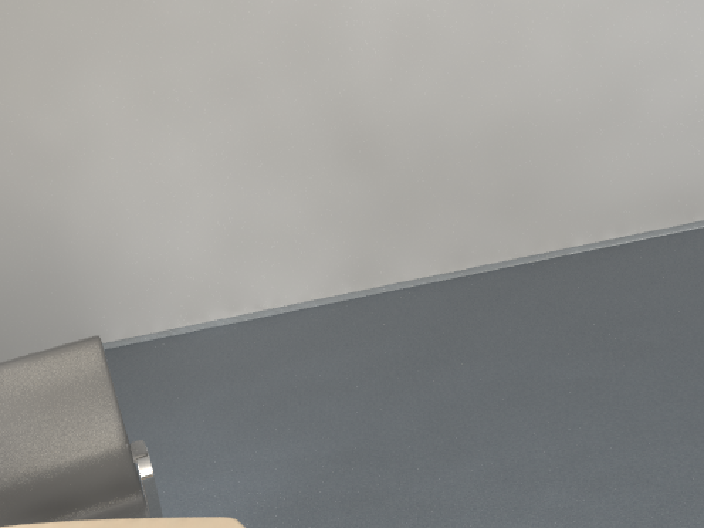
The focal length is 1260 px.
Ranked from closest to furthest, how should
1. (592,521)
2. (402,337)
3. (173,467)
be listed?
(592,521), (173,467), (402,337)

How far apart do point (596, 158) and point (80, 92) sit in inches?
113

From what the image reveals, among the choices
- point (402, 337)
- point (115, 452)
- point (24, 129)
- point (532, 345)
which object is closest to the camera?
point (115, 452)

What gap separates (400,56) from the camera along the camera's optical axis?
6855 mm

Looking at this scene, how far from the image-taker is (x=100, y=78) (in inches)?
269

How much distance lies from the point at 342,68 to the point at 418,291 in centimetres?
131

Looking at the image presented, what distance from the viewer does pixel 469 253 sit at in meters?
7.19

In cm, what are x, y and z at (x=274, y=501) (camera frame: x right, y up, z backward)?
(-31, -94, -500)

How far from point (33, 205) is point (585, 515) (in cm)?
388

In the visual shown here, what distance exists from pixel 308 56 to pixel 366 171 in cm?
72

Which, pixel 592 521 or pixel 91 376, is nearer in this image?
pixel 91 376

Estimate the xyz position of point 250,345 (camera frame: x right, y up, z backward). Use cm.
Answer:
(-55, -44, -682)

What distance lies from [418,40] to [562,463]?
284cm

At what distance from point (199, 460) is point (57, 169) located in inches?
88.5

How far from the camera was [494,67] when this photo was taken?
6.89m

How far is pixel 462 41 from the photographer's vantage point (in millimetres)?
6843

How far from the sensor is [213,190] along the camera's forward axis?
704 cm

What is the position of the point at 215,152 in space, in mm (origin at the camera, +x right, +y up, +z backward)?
(-764, 621, -6978)

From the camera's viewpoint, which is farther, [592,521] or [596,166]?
[596,166]

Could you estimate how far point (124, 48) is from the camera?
6800 millimetres

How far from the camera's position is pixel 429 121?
6963 mm

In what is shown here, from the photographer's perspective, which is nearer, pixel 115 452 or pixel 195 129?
pixel 115 452

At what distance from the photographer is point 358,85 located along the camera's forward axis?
6896 mm
